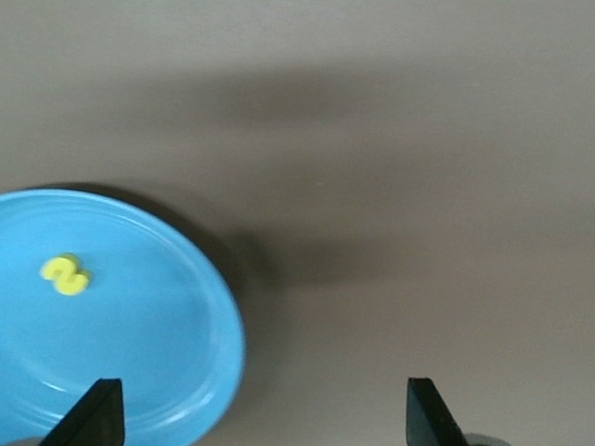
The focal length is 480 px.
measured fingertip distance to the blue plate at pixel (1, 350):
22.6 cm
